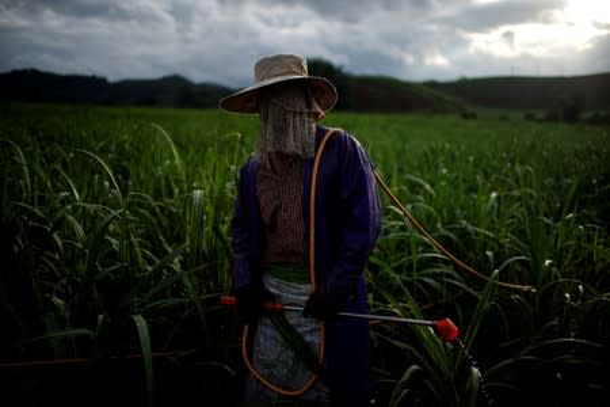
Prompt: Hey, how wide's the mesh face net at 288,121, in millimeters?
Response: About 199 mm across.

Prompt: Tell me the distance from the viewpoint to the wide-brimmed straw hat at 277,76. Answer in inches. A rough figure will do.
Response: Close to 65 in.

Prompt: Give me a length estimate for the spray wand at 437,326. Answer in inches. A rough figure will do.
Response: Maybe 31 in.

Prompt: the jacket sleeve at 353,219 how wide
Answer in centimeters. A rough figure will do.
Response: I'd say 17 cm.

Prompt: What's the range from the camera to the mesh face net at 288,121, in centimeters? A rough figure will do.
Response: That's 169 cm.

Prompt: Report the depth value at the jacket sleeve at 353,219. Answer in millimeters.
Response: Estimated at 1676 mm.

